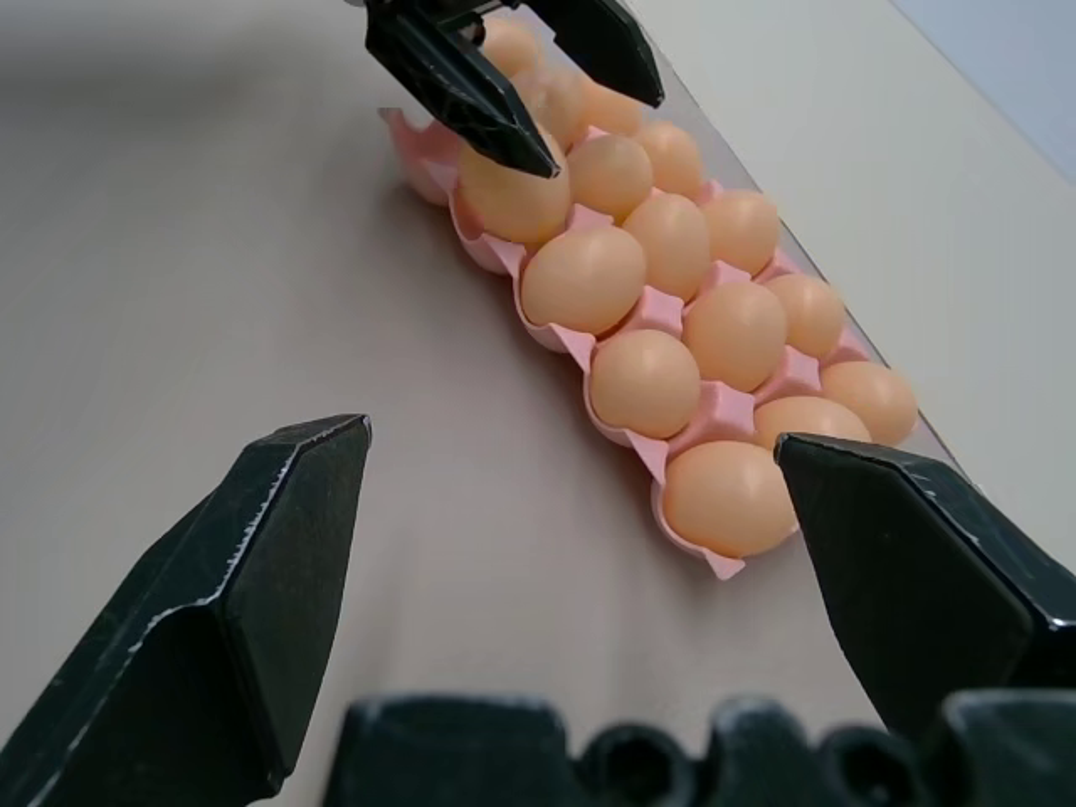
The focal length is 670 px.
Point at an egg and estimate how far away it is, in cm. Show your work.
Location: (727, 503)
Endpoints: (706, 445), (742, 555)
Size in the image = sqrt((742 - 706)^2 + (555 - 445)^2) = 116 px
Physical size: about 3.7 cm
Distance from the camera = focal length * physical size / size in the image = 670 * 3.7 / 116 = 21.4 cm
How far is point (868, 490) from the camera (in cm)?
7.8
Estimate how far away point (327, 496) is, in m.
0.083
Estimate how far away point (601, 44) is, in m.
0.248
